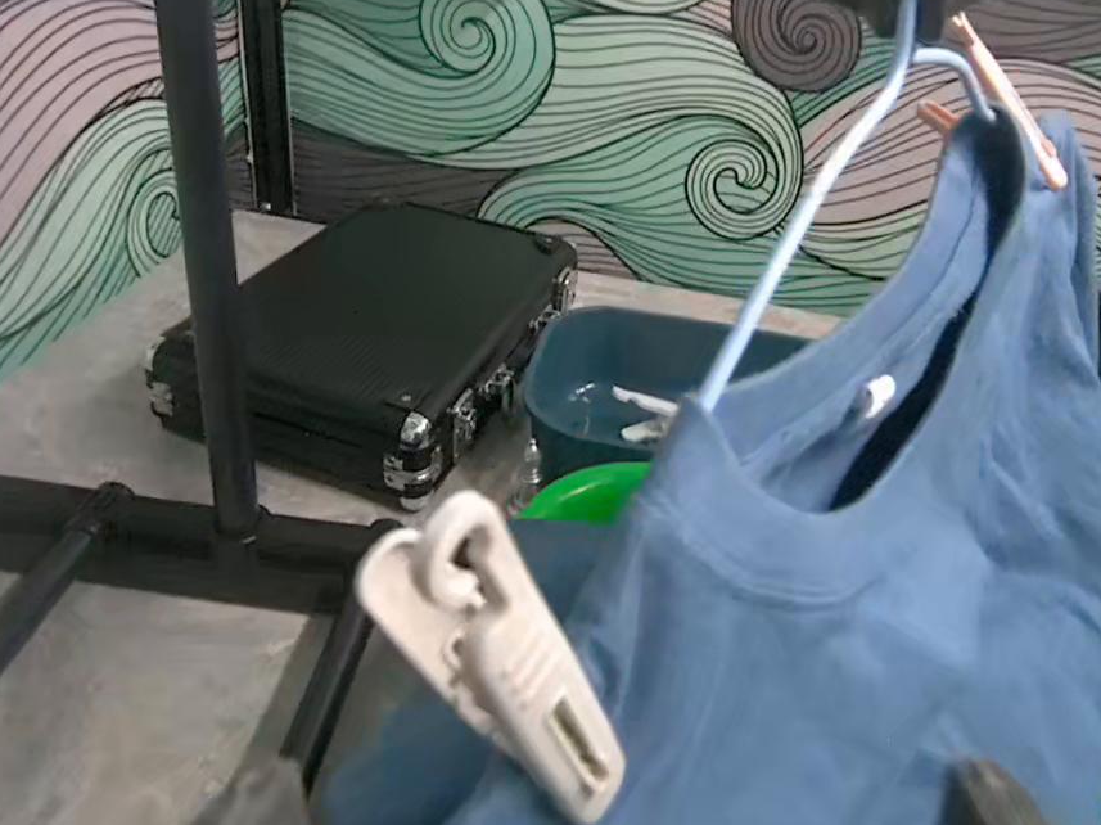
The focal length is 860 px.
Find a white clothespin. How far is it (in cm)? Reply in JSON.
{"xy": [445, 586], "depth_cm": 11.5}
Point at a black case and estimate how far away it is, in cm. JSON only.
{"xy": [393, 319], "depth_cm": 61.3}
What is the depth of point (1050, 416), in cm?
26.9
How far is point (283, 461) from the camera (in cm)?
56.5
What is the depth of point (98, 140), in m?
0.707
